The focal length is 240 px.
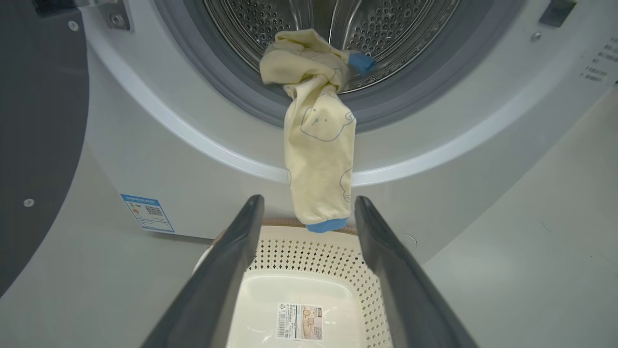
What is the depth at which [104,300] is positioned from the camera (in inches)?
15.61

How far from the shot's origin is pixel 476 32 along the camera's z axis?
206 mm

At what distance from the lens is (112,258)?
0.441m

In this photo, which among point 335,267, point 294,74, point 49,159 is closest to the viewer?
point 49,159

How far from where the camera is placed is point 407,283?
6.7cm

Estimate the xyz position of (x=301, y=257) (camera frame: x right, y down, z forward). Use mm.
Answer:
(-15, 170, 455)

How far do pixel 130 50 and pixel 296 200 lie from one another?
244mm

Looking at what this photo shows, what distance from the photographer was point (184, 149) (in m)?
0.289

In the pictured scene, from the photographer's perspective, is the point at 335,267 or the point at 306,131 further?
the point at 335,267

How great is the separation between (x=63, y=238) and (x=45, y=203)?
37.6 cm

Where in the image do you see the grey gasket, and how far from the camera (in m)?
(231, 87), 0.248 m

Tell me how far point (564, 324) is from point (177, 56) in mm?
847

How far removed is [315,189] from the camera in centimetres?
32.2

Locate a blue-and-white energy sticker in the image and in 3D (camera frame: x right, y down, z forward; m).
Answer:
[147,212], at (-0.275, 0.075, 0.396)

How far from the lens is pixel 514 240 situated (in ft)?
1.997

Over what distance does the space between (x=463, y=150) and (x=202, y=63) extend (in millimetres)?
304

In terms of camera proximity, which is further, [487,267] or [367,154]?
[487,267]

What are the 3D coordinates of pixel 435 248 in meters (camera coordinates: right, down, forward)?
(0.248, 0.159, 0.469)

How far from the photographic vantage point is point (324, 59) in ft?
1.021
